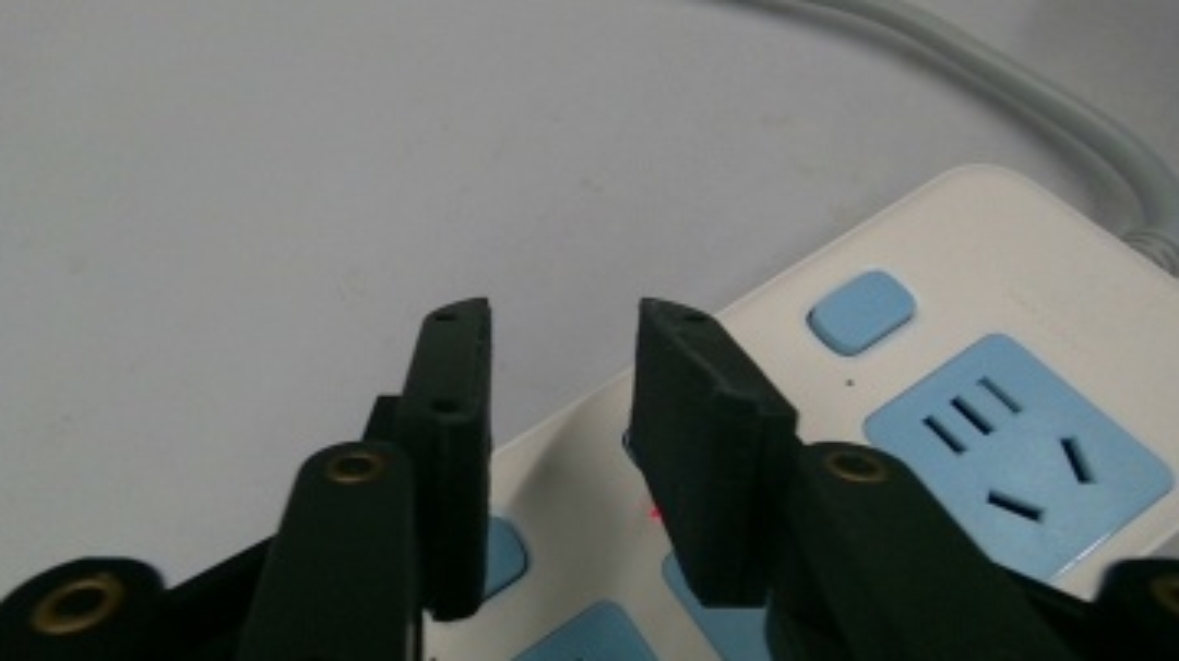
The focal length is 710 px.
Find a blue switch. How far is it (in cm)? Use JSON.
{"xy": [862, 312], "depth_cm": 12.3}
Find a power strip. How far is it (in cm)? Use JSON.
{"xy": [974, 341], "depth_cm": 12.0}
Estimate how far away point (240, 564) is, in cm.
7.0
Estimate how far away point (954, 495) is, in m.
0.11
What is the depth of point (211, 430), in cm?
16.5
